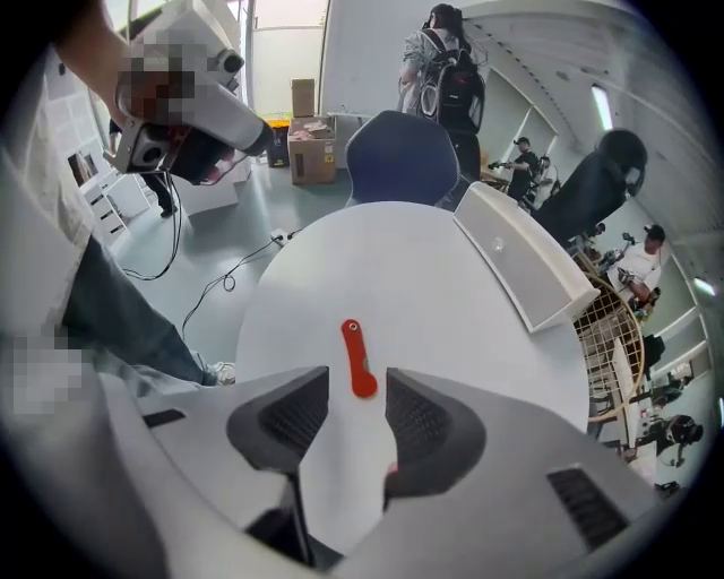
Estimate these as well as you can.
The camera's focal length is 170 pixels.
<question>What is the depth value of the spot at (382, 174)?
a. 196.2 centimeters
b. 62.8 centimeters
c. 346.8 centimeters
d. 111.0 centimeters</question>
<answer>b. 62.8 centimeters</answer>
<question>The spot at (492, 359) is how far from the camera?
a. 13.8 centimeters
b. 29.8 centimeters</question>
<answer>a. 13.8 centimeters</answer>
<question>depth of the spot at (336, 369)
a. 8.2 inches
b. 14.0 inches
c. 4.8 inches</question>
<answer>c. 4.8 inches</answer>
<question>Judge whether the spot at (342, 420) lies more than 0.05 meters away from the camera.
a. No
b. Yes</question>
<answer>b. Yes</answer>
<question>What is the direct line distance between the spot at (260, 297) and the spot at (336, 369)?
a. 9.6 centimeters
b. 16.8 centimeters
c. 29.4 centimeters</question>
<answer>a. 9.6 centimeters</answer>
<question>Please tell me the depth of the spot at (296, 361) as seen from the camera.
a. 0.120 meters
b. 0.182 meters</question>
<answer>a. 0.120 meters</answer>
